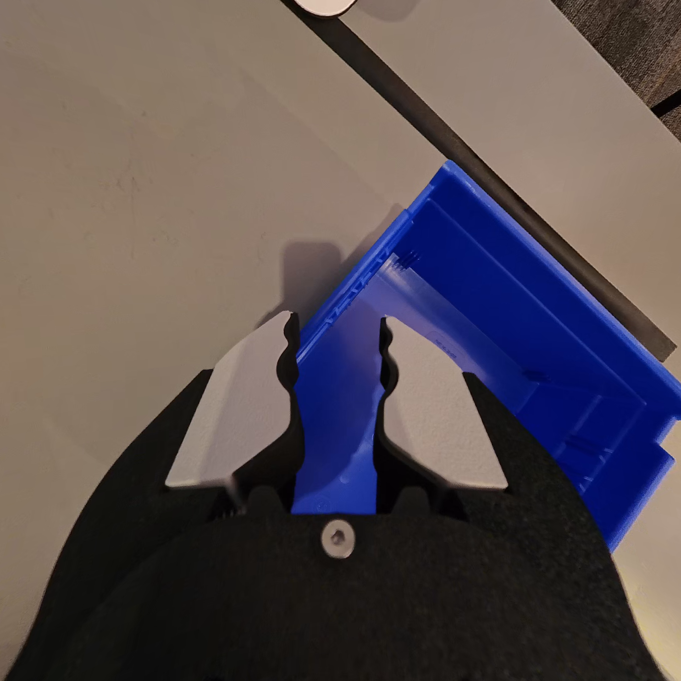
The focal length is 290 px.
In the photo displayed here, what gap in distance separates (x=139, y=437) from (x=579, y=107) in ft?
1.360

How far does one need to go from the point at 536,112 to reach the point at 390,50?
14.4 centimetres

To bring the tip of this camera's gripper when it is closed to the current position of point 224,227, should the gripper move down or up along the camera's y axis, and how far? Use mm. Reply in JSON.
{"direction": "up", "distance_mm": 81}

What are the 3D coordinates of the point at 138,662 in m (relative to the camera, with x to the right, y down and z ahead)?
(-0.026, 0.041, 0.036)

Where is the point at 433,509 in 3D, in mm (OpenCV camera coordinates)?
(21, 39, 65)

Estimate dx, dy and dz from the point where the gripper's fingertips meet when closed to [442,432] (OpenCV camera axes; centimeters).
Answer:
(2.6, 3.3, -7.0)

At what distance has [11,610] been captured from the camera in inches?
8.47

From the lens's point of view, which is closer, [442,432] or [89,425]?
[442,432]

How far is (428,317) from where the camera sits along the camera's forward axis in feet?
0.820

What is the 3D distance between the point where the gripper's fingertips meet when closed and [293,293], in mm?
106

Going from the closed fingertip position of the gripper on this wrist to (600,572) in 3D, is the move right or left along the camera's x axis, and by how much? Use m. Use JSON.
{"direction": "right", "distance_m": 0.045}

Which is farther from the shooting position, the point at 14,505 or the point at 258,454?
the point at 14,505

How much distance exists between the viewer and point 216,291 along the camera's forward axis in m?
0.230

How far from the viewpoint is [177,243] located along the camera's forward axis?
0.738ft

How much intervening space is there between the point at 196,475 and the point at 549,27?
1.427 ft

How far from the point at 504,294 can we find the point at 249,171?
21.6 cm

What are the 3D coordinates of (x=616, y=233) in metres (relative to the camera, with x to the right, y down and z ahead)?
(0.267, -0.103, 0.275)

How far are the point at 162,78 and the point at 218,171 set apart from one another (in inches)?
3.11

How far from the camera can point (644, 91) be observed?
3.594ft

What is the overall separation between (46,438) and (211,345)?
0.138 m

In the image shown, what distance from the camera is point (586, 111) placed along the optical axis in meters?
0.269

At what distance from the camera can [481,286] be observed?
20.5 cm

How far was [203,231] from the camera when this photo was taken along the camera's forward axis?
0.227 meters

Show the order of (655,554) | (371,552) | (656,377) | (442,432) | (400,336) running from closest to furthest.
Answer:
(371,552) → (442,432) → (400,336) → (656,377) → (655,554)

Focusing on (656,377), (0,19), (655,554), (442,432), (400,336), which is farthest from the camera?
(655,554)

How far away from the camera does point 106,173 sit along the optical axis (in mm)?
217
